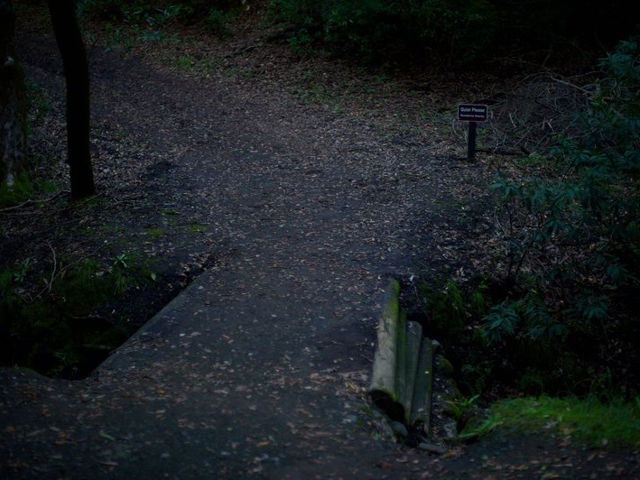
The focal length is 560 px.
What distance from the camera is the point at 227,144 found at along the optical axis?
1152 cm

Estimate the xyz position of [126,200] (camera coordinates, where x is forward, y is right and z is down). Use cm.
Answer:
(890, -306, -62)

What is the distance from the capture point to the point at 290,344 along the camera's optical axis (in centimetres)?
555

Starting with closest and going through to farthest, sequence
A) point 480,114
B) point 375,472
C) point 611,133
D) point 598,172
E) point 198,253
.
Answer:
point 375,472
point 598,172
point 611,133
point 198,253
point 480,114

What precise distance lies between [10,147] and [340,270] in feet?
21.7

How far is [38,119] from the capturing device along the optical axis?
12.3 metres

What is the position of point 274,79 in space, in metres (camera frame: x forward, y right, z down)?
(15.12, -1.22, -4.34)

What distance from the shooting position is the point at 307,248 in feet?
24.6

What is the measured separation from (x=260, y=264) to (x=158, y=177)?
391cm

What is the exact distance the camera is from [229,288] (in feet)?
21.6

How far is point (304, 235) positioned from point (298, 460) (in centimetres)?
425

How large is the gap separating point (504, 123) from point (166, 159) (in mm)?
6920

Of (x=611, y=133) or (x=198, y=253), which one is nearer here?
(x=611, y=133)

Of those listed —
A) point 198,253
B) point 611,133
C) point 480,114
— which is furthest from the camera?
point 480,114

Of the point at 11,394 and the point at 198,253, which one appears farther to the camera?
the point at 198,253

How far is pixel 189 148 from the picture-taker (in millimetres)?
11364

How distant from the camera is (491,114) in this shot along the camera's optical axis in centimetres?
1170

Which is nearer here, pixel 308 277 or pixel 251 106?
pixel 308 277

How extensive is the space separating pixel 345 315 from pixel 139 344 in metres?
2.14

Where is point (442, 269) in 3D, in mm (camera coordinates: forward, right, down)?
(7202, 1594, 381)

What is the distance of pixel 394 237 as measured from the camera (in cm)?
782

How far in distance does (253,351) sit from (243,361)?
0.59ft

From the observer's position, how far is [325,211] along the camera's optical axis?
8.59m
